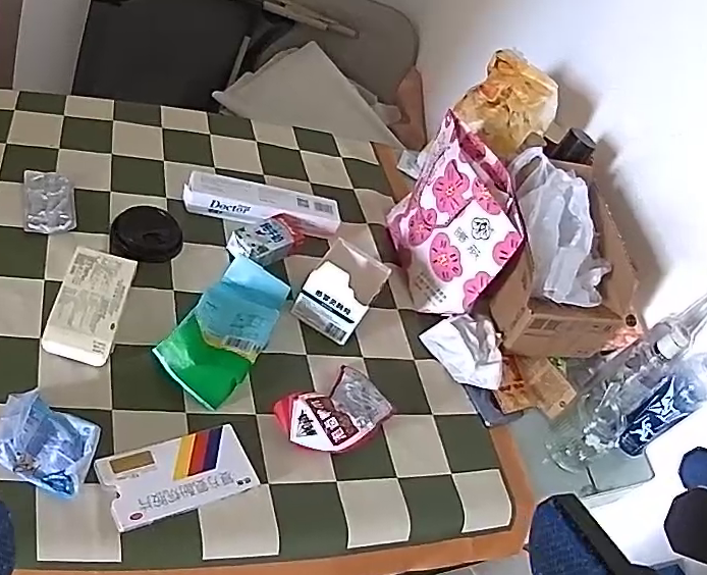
- the point at (183, 14) camera range: 1354 mm.
- closest to lens, the point at (330, 485) or the point at (415, 189): The point at (330, 485).
- camera-to-point at (167, 481) distance: 538 mm.
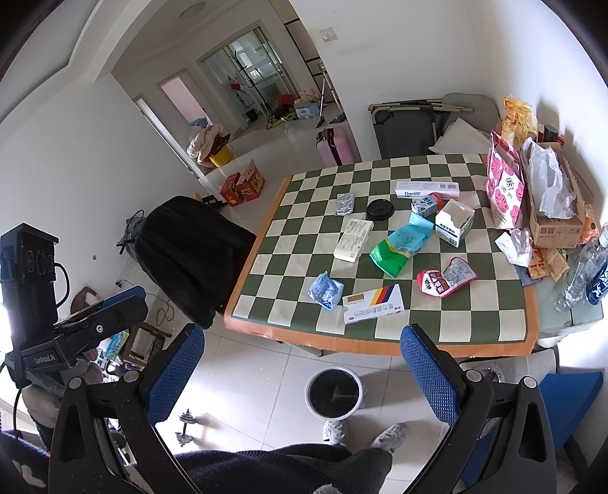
- the point at (353, 397) camera range: 958 mm.
- closest to lens, the point at (315, 146) or the point at (339, 130): The point at (339, 130).
- camera-to-point at (219, 393) distance: 1331 mm.
